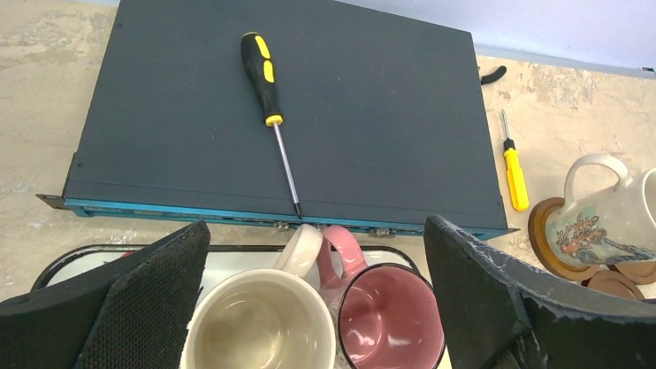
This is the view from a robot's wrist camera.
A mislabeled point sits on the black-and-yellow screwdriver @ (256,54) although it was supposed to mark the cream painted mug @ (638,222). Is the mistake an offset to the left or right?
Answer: Left.
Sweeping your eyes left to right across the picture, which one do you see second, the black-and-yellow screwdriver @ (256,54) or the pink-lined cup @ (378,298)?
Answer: The pink-lined cup.
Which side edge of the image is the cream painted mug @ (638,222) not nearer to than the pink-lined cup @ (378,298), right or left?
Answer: Left.
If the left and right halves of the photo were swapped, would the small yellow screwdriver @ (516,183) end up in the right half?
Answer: No.
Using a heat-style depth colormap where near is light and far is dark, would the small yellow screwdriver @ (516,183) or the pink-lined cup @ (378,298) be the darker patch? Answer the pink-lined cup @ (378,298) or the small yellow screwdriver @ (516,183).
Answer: The small yellow screwdriver.
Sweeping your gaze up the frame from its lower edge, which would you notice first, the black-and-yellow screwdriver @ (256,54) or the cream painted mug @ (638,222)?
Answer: The cream painted mug.
